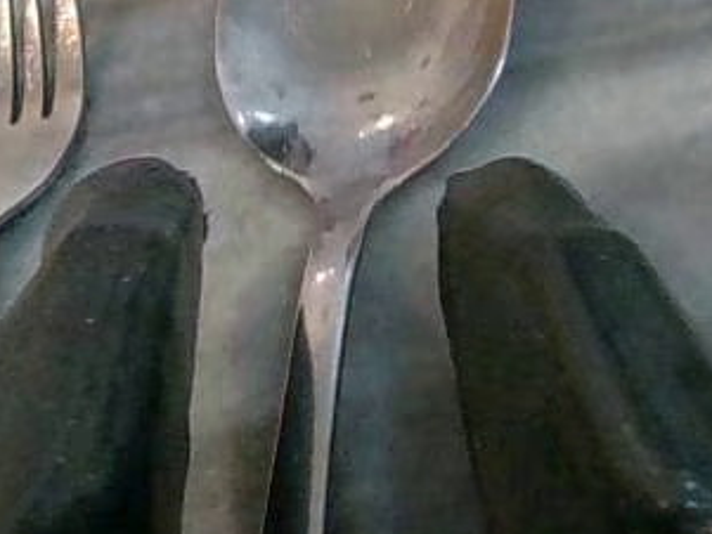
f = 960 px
1. depth of pixel (x=280, y=72) relative to pixel (x=150, y=254), how much more
Answer in centimeters. Number only.
4.3
2. Tell me the distance from the camera to pixel (x=680, y=355). Answer in centimeters. Number only.
7.3
3. Determine whether pixel (x=481, y=220) or pixel (x=436, y=20) is closer to the camera.
pixel (x=481, y=220)
4. Measure pixel (x=680, y=355) to pixel (x=481, y=220), straight line. Answer in centimeters. Number only.
2.8
5. distance from camera to pixel (x=701, y=282) (centimeters)? Number only.
9.6
6. At what distance from the camera does pixel (x=400, y=506) appear (centimeters)? Number only.
9.3
7. So how far is pixel (x=150, y=254) from pixel (x=436, y=20) (centimeters)? Number only.
5.7
